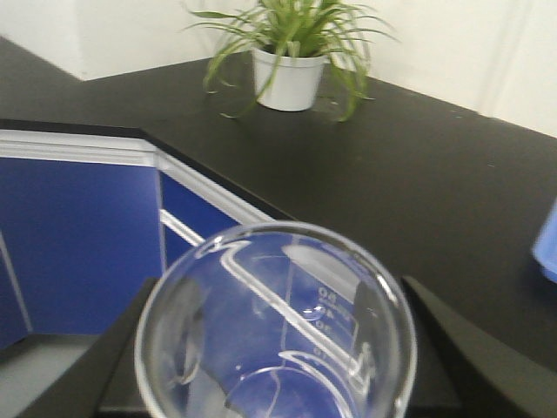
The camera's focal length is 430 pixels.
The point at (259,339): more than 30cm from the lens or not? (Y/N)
N
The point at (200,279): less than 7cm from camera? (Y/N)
N
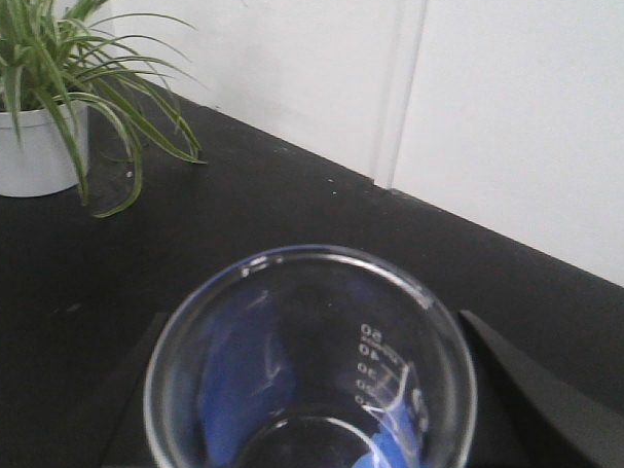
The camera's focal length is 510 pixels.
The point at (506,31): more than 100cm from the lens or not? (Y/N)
N
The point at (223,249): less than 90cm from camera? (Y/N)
Y
